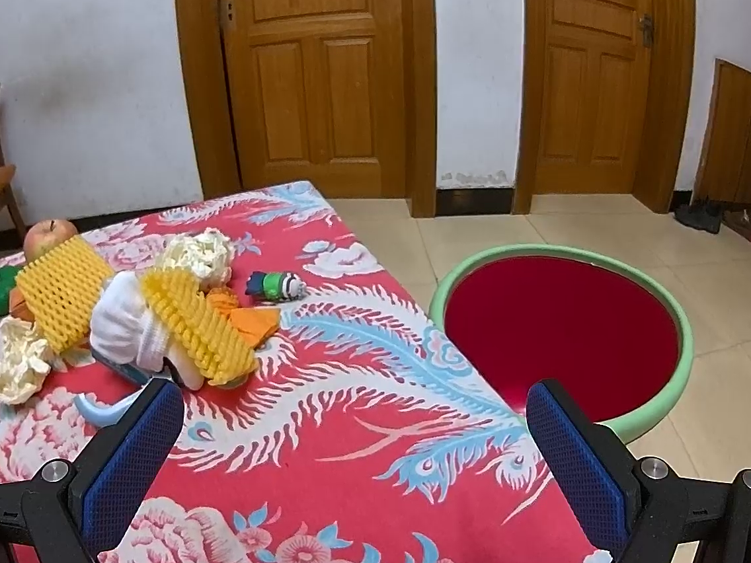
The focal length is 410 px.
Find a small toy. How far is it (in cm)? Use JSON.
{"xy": [274, 287], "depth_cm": 31.8}
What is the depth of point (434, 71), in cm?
139.8
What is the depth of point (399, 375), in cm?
25.1
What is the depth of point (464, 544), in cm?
15.1
